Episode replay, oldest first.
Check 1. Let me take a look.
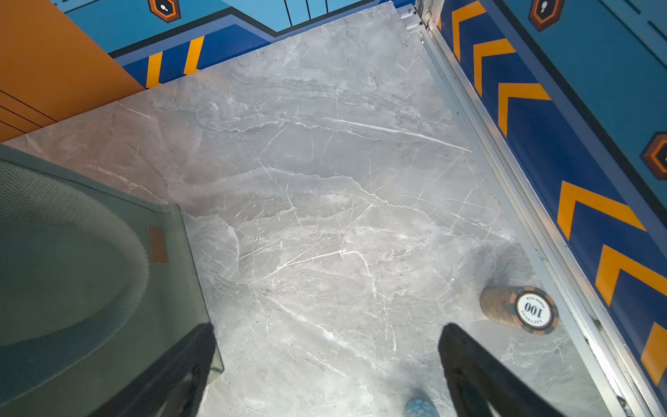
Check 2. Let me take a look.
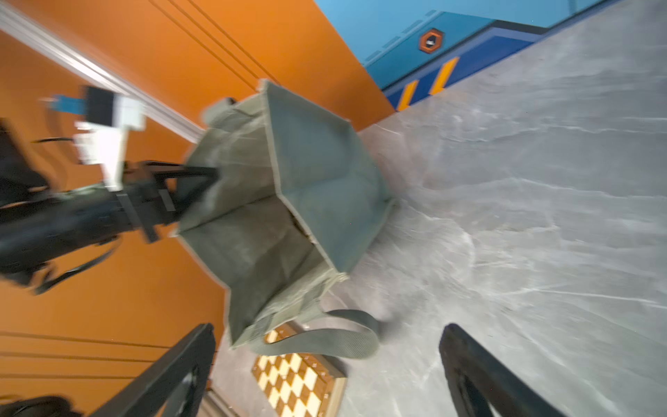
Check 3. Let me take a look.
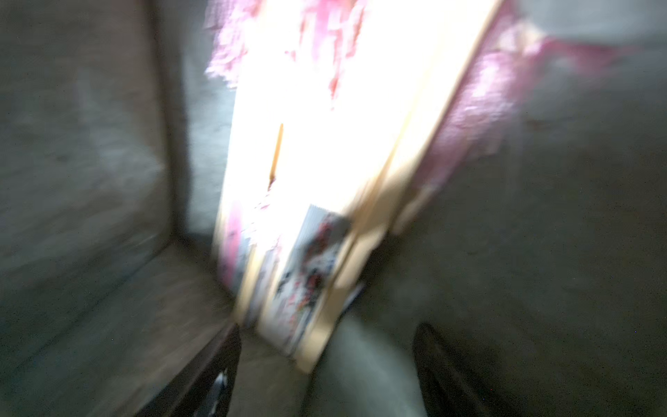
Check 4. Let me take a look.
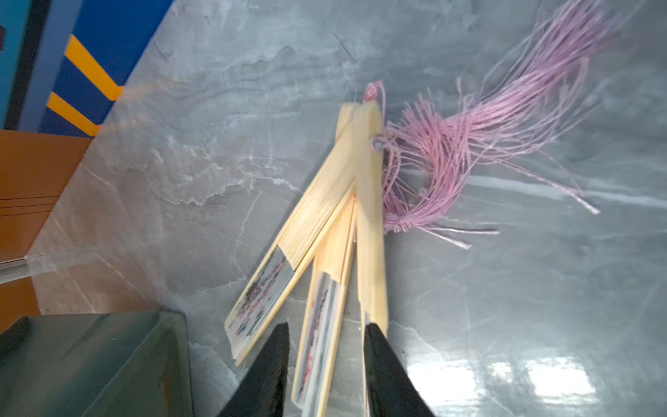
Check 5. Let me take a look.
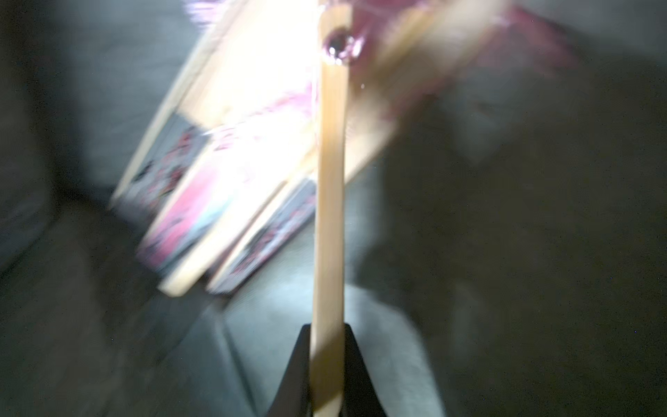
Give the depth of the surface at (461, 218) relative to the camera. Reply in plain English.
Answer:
Seen from the camera, the surface at (461, 218) lies at a depth of 0.110 meters.
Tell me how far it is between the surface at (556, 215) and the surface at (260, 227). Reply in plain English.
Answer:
Measured in 3D, the distance from the surface at (556, 215) to the surface at (260, 227) is 0.143 meters.
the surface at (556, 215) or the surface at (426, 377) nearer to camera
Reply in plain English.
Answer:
Comparing how far the surface at (556, 215) and the surface at (426, 377) are from the camera, the nearer is the surface at (556, 215).
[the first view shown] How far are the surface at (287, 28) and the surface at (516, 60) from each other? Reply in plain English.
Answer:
Measured in 3D, the distance from the surface at (287, 28) to the surface at (516, 60) is 0.393 meters.
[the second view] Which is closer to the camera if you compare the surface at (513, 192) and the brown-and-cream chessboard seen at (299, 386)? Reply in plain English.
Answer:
Out of the surface at (513, 192) and the brown-and-cream chessboard seen at (299, 386), closest to the camera is the surface at (513, 192).
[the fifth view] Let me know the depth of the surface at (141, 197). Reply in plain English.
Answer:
The image puts the surface at (141, 197) at a depth of 0.168 meters.
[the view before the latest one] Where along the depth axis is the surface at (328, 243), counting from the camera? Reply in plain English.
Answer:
The surface at (328, 243) appears at a camera distance of 0.157 meters.
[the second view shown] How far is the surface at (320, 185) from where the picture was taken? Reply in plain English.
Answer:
The surface at (320, 185) has a depth from the camera of 0.277 meters.
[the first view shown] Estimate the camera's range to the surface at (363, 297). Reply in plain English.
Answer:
Relative to the camera, the surface at (363, 297) sits at a depth of 0.306 meters.
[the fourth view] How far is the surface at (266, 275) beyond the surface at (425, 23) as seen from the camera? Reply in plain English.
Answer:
Measured from the camera, the surface at (266, 275) sits behind the surface at (425, 23) by 0.068 meters.
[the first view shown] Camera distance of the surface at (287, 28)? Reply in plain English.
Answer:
The z-distance from the camera to the surface at (287, 28) is 0.458 meters.
